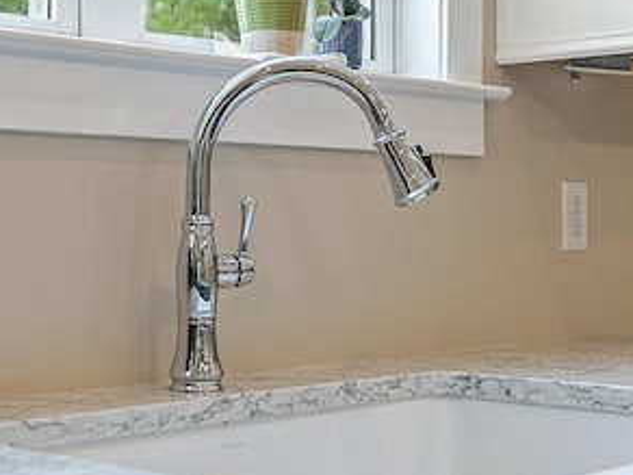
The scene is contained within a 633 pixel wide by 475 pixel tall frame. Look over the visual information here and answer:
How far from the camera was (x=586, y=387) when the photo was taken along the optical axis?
150 centimetres

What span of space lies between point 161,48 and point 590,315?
3.20ft

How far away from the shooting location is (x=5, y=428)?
3.87ft

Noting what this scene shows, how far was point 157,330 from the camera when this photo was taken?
1517 millimetres

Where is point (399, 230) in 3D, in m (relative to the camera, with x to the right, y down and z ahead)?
(0.11, -0.01, 1.83)

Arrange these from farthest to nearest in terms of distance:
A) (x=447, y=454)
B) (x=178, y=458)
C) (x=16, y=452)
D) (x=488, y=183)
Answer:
(x=488, y=183) > (x=447, y=454) > (x=178, y=458) > (x=16, y=452)

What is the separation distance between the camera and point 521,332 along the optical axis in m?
2.03

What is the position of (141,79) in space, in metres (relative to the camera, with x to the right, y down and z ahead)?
(-0.19, -0.17, 1.48)

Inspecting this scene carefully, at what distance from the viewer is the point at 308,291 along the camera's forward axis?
5.57 feet

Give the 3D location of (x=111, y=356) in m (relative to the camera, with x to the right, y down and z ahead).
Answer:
(-0.23, 0.13, 1.47)

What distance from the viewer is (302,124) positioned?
166cm

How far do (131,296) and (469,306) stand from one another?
0.63 meters

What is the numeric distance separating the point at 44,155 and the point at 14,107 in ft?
0.22

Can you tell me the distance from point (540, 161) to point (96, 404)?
38.2 inches

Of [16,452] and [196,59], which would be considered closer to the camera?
[16,452]

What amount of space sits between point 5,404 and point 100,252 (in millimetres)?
220

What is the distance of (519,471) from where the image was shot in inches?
61.2

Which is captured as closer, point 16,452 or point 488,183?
point 16,452

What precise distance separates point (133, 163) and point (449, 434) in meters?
0.51

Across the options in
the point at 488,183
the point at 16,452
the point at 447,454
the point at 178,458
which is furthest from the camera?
the point at 488,183

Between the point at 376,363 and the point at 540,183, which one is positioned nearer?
the point at 376,363

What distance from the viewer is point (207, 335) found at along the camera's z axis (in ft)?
4.71

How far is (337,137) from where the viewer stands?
1709 mm
